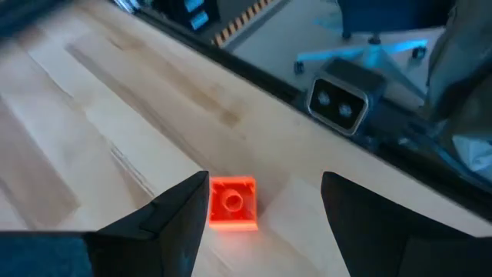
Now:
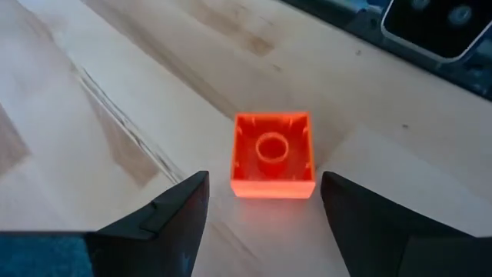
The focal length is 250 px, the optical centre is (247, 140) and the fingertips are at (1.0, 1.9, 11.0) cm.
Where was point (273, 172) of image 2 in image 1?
[235, 216]
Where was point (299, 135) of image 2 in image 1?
[249, 193]
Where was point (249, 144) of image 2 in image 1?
[219, 199]
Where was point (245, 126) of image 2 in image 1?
[219, 186]
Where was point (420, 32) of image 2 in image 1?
[330, 116]
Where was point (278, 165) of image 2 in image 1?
[236, 212]
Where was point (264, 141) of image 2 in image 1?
[228, 198]
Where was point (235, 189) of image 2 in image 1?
[212, 227]
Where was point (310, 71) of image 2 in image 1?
[264, 138]
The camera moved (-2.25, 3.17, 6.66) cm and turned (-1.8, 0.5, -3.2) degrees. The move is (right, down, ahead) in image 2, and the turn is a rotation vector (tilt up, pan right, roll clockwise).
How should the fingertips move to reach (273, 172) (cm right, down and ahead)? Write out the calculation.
Same point in image 1: (235, 216)
Lens distortion: small
Without the rotation = (235, 216) rotated by (1.8, -0.5, 3.2) degrees = (229, 207)
Parallax in x = 229 - 273 = -44 px
Pixels from centre = 229 - 247 = -18 px
Depth = (focal length · move right - pixels from centre · move ahead) / parallax = (250 · (-2.25) - (-18) · 6.66) / (-44) = (-562.5 - (-119.88)) / (-44) = -442.62 / (-44) = 10.1 cm
Right of the camera = (x - centre x) · depth / focal length = (273 - 247) · 10.1 / 250 = 1.1 cm
Down from the camera = (y - centre y) · depth / focal length = (172 - 140) · 10.1 / 250 = 1.3 cm
From the fingertips = (right, down, depth) - fingertips = (1.1, 1.3, 10.1) - (1.0, 1.9, 11.0) = (0.1, -0.6, -0.9) cm
Is that point where the fingertips would close? yes
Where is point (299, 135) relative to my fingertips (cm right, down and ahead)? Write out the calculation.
Same point in image 1: (249, 193)
Lens distortion: small
Without the rotation = (249, 193) rotated by (1.8, -0.5, 3.2) degrees = (244, 185)
Parallax in x = 244 - 299 = -55 px
Pixels from centre = 244 - 247 = -3 px
Depth = (focal length · move right - pixels from centre · move ahead) / parallax = (250 · (-2.25) - (-3) · 6.66) / (-55) = (-562.5 - (-19.98)) / (-55) = -542.52 / (-55) = 9.9 cm
Right of the camera = (x - centre x) · depth / focal length = (299 - 247) · 9.9 / 250 = 2.1 cm
Down from the camera = (y - centre y) · depth / focal length = (135 - 140) · 9.9 / 250 = -0.2 cm
From the fingertips = (right, down, depth) - fingertips = (2.1, -0.2, 9.9) - (1.0, 1.9, 11.0) = (1.1, -2.1, -1.1) cm
Is that point where the fingertips would close? no
